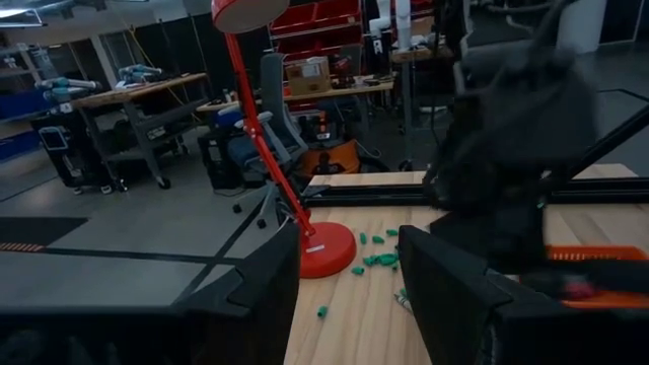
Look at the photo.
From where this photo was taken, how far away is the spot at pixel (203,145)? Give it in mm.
Roughly 3115 millimeters

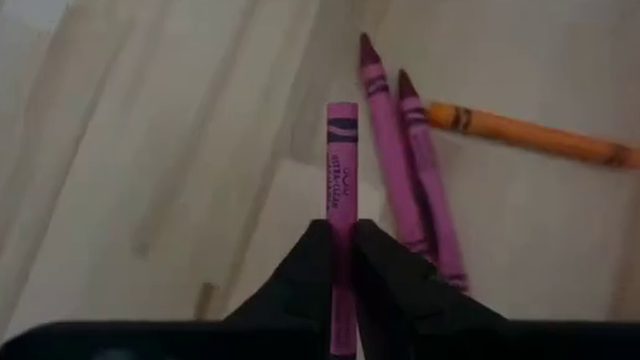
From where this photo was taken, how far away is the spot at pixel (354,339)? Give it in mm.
Roughly 94 millimeters

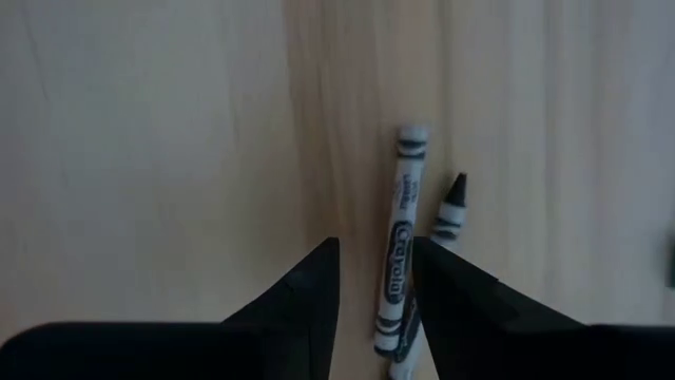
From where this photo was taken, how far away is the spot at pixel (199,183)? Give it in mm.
Roughly 107 millimeters

